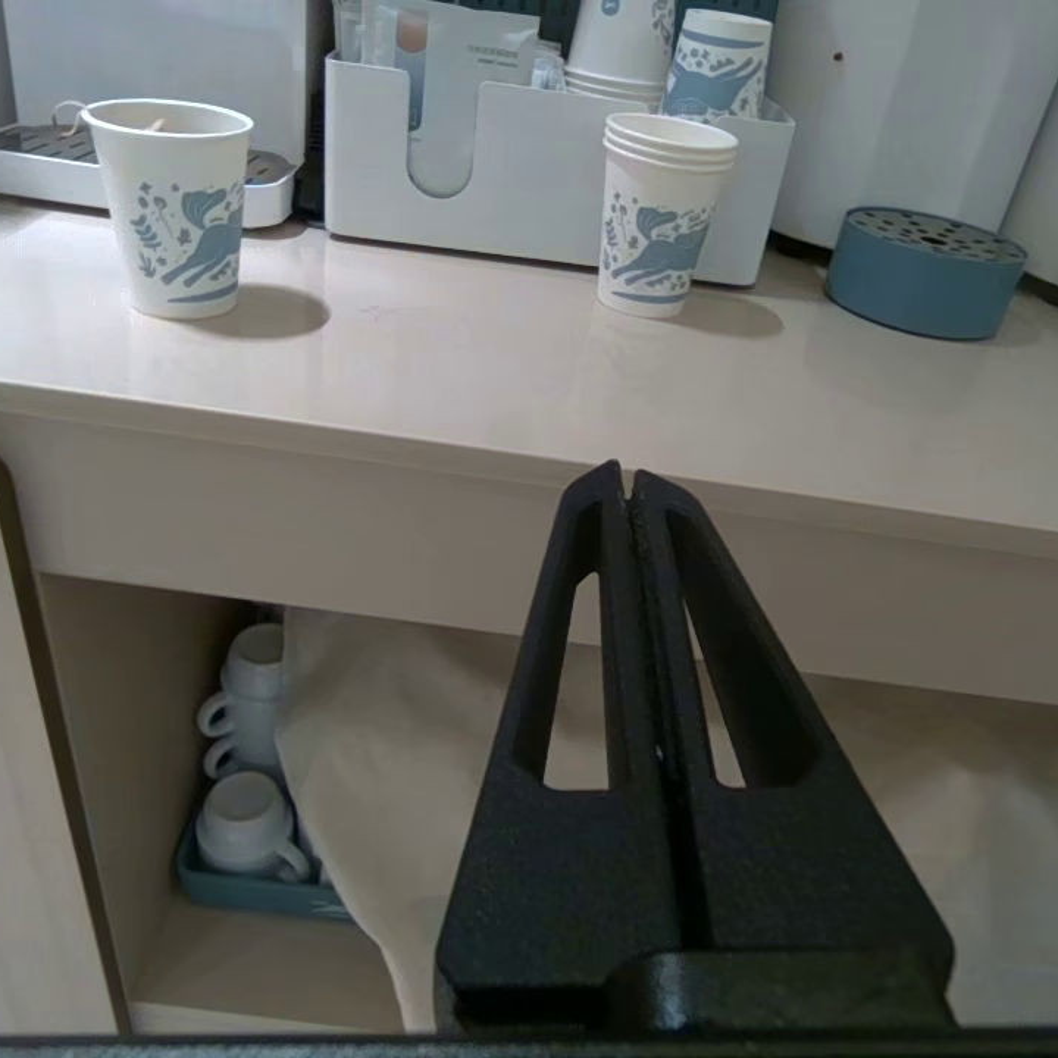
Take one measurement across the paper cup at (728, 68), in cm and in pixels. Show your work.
Physical span ≈ 5.5 cm
Edges: (674, 59), (765, 74)
Span in the image = √((765 - 674)² + (74 - 59)²) = 92 px
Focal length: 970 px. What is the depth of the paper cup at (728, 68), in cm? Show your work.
Distance = focal length · physical span / span in the image = 970 · 5.5 / 92 = 58.0 cm
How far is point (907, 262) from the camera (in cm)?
59.3
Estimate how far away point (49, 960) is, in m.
0.629
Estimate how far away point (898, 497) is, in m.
0.426
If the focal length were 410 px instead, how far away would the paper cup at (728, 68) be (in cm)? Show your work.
Distance = focal length · physical span / span in the image = 410 · 5.5 / 92 = 24.5 cm
